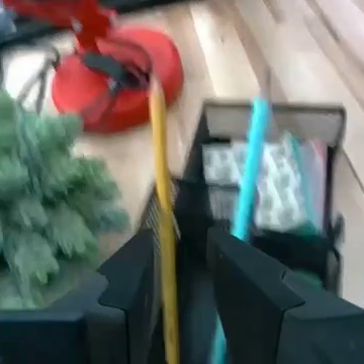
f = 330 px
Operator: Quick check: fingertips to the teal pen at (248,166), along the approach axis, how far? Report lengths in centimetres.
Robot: 4.4 centimetres
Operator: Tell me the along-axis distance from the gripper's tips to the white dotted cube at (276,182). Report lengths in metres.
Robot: 0.127 metres
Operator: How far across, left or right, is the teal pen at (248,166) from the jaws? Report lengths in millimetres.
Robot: 33 millimetres to the right
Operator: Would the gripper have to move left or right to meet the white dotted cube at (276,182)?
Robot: right
